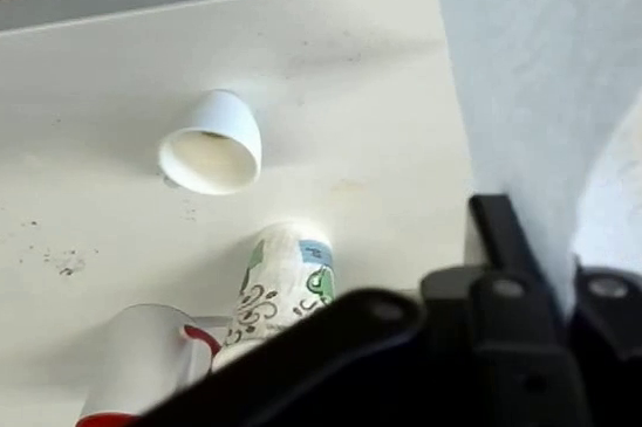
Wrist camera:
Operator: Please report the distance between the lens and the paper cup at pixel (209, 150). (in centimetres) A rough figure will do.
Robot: around 54 centimetres
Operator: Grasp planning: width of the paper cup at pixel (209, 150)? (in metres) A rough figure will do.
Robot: around 0.07 metres
